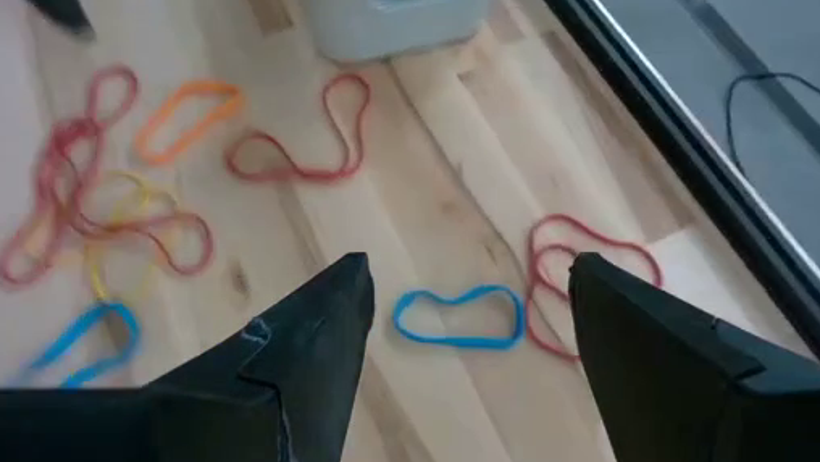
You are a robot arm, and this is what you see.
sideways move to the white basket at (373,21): left by 0.045 metres
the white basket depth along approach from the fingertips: 0.250 metres
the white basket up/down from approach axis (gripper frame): up by 0.039 metres
